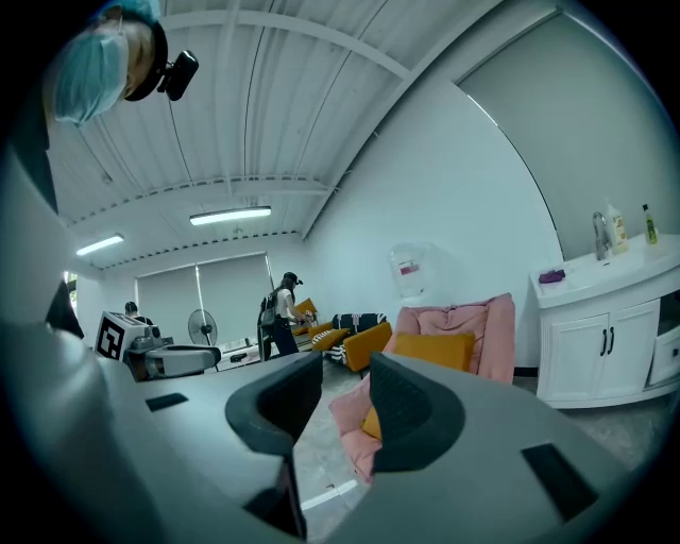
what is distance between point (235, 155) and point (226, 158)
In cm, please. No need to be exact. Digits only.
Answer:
11
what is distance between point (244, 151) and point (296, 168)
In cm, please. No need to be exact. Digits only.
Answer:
75
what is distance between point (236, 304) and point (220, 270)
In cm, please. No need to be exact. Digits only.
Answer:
88
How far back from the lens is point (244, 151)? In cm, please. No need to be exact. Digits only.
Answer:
144
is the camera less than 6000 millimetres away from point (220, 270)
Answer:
yes
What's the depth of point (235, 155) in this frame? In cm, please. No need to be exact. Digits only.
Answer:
144
